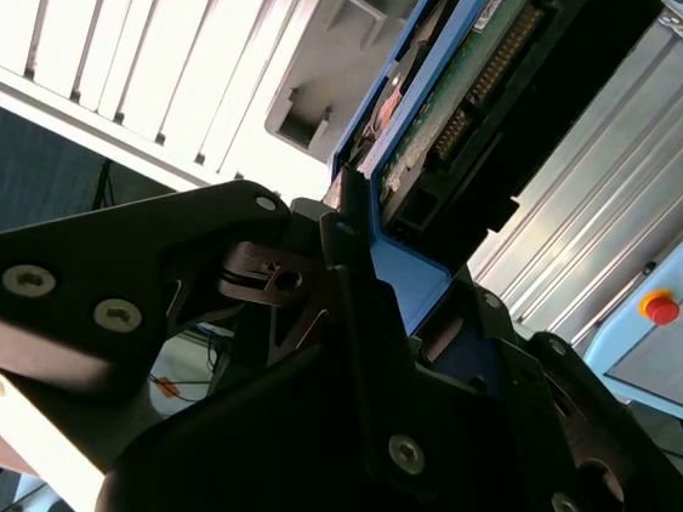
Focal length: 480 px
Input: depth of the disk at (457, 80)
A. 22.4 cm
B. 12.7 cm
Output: B
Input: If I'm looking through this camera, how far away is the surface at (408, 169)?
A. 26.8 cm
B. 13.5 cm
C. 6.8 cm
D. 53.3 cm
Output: B
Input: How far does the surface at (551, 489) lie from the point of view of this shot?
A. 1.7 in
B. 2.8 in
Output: B
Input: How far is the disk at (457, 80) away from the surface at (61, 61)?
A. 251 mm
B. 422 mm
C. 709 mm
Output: B
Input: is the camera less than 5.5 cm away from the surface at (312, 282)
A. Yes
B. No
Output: B
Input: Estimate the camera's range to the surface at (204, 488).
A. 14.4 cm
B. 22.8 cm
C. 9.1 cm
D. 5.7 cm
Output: D
